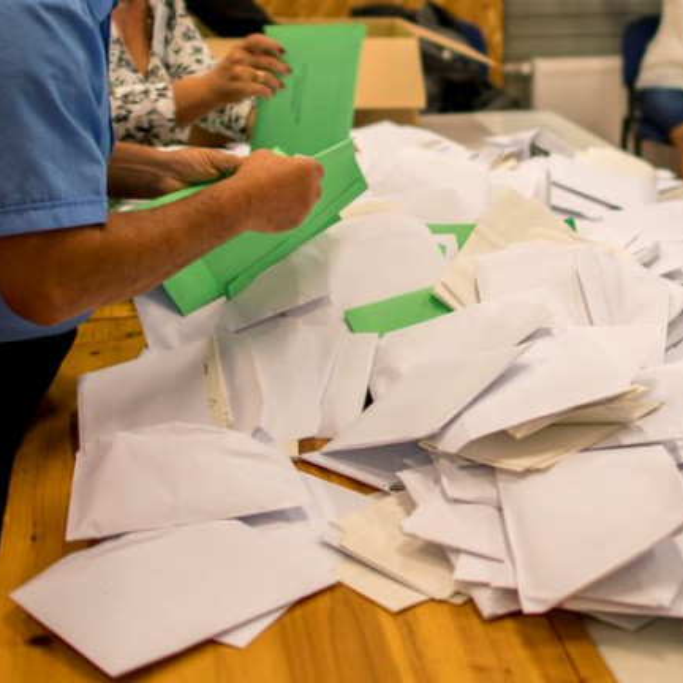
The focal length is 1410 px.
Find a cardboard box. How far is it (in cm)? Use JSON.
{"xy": [386, 68], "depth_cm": 209.6}
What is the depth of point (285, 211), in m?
1.268
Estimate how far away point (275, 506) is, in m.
1.152
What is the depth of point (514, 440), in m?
1.156
